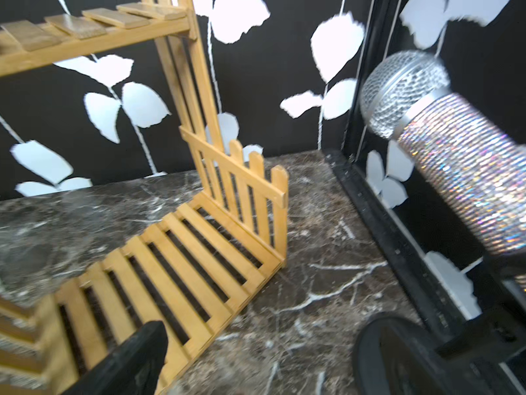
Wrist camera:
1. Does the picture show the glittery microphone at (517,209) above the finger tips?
Yes.
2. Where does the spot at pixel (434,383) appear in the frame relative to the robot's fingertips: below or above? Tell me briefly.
In the frame, the spot at pixel (434,383) is below the robot's fingertips.
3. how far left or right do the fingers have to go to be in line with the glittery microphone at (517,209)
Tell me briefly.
Maybe 11.9 centimeters right.
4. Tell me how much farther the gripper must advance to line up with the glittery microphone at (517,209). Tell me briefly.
Approximately 3.3 centimeters.
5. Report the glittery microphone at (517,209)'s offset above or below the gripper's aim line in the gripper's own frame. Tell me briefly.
It's 3.8 centimeters up.
